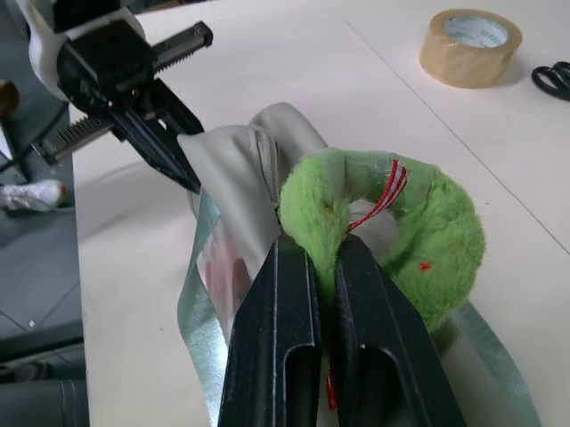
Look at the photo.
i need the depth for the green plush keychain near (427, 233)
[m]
The camera is 0.096 metres from the green plush keychain near (427, 233).
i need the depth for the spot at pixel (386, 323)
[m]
The camera is 0.062 metres from the spot at pixel (386, 323).
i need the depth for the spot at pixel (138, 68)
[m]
The camera is 0.184 metres from the spot at pixel (138, 68).
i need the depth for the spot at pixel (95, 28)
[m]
The camera is 0.181 metres from the spot at pixel (95, 28).
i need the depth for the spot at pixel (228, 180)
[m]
The camera is 0.120 metres from the spot at pixel (228, 180).
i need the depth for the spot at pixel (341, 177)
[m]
The camera is 0.089 metres from the spot at pixel (341, 177).
